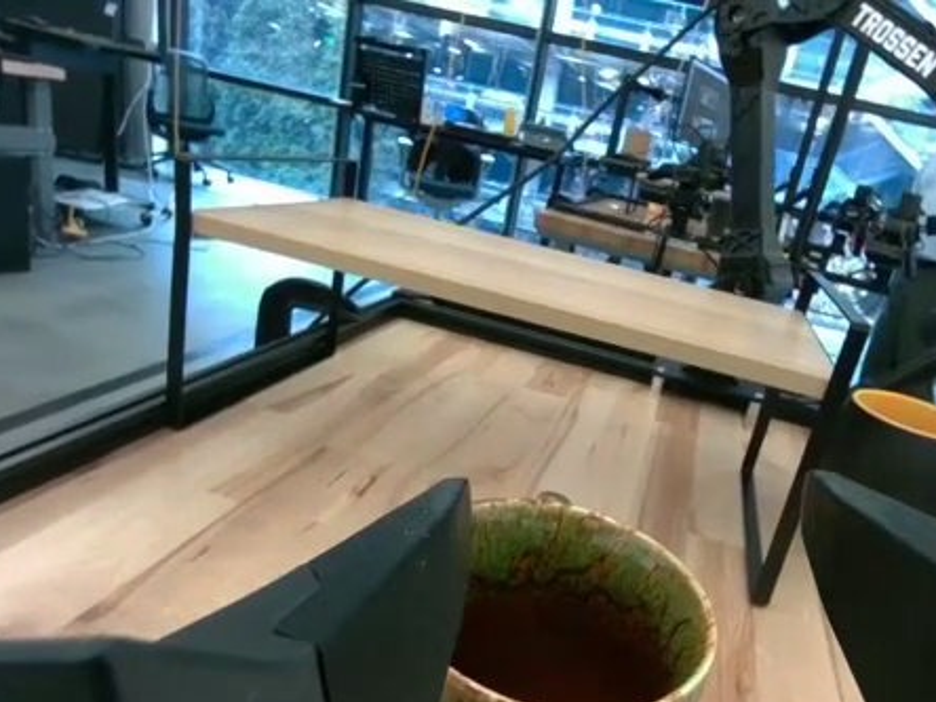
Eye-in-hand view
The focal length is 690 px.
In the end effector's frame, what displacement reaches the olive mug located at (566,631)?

Shift 0.013 metres left, 0.117 metres down and 0.111 metres forward.

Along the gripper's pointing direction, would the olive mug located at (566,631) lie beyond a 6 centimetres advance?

Yep.

